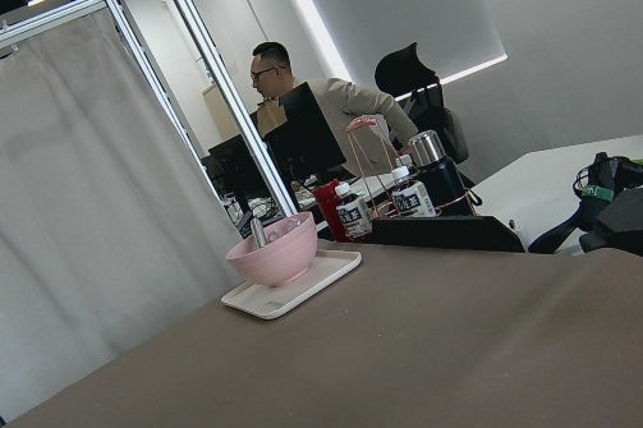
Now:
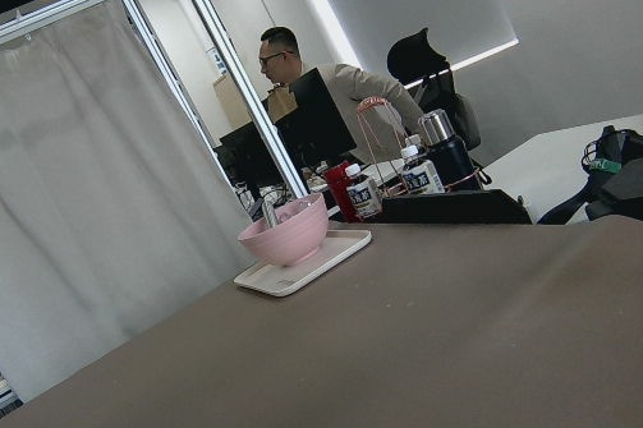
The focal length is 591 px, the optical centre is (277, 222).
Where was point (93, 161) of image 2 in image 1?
[80, 174]
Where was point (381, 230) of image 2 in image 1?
[371, 251]
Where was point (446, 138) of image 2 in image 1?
[437, 160]
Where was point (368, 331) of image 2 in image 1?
[359, 362]
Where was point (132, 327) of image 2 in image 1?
[118, 343]
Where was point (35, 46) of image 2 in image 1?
[21, 56]
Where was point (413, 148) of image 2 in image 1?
[404, 169]
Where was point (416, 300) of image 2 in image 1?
[407, 330]
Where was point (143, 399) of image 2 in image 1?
[126, 426]
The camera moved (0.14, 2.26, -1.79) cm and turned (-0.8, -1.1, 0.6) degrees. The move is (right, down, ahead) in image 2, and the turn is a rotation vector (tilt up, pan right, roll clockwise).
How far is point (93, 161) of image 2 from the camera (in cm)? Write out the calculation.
Match in image 1: (80, 174)
Lens distortion: small
With the camera's turn undone = (80, 174) rotated by (0.8, 1.1, -0.6) degrees = (92, 168)
Disparity in y = 168 - 161 = 7 px, too small to triangulate
Depth by eye: about 184.0 cm
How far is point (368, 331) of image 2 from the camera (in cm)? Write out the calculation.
Match in image 1: (359, 362)
Lens distortion: small
With the camera's turn undone = (359, 362) rotated by (0.8, 1.1, -0.6) degrees = (372, 353)
Disparity in y = 353 - 331 = 22 px
Pixels from centre = 353 - 222 = 131 px
Depth = (focal length * move down - pixels from centre * move ahead) / disparity = (591 * 2.26 - 131 * (-1.79)) / 22 = (1335.66 - (-234.49)) / 22 = 1570.15 / 22 = 71.4 cm
